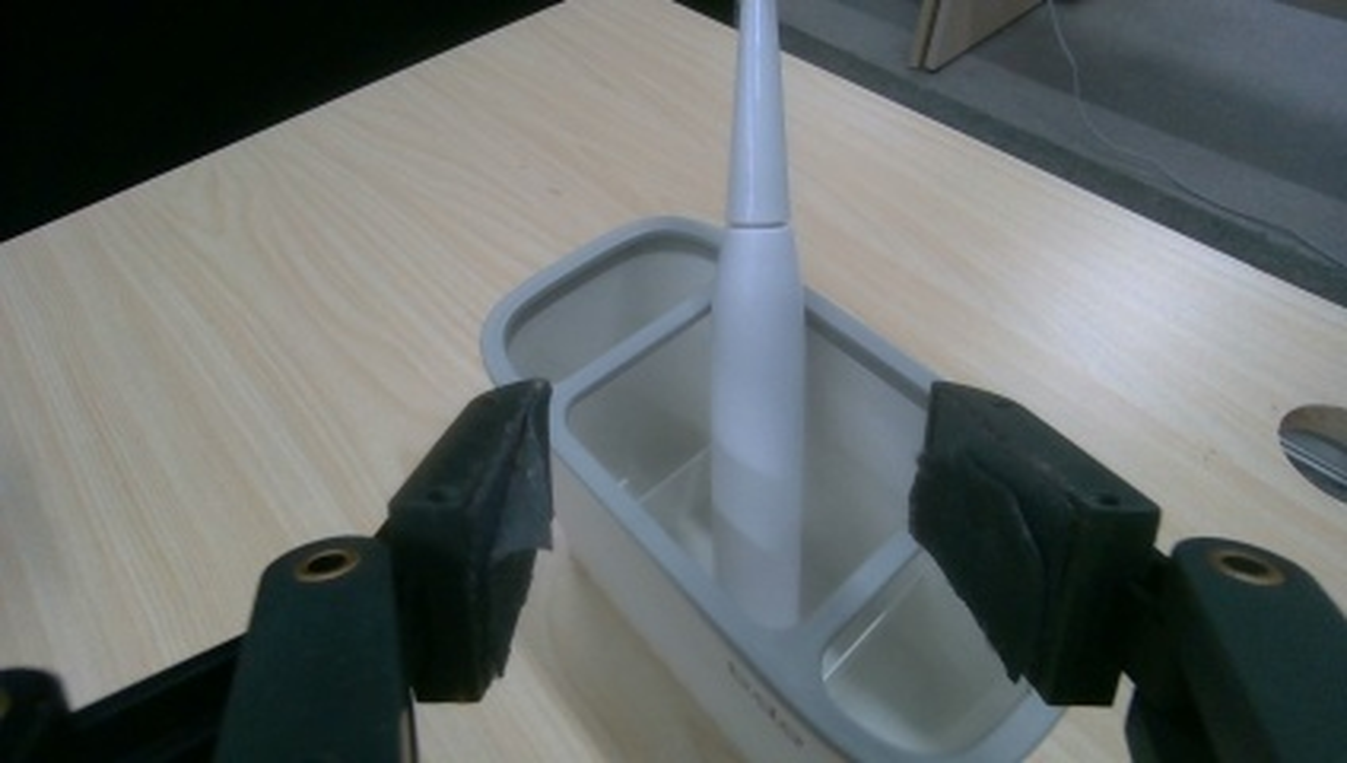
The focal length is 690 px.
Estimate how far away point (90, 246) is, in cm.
38.0
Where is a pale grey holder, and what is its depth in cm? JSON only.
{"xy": [525, 319], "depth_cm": 18.2}
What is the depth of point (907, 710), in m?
0.22
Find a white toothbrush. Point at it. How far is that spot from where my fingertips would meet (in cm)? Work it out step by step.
Where the fingertips would meet: pixel (726, 434), depth ≈ 11.2 cm
White toothbrush: pixel (754, 364), depth ≈ 16.9 cm
Forward = object depth - fingertip depth = 16.9 - 11.2 = 5.7 cm
Right of the fingertips ≈ 1.1 cm
Down from the fingertips ≈ -1.3 cm
Total distance = √(forward² + right² + down²) = √(5.7² + 1.1² + (-1.3)²) = 5.9 cm
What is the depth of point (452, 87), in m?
0.46
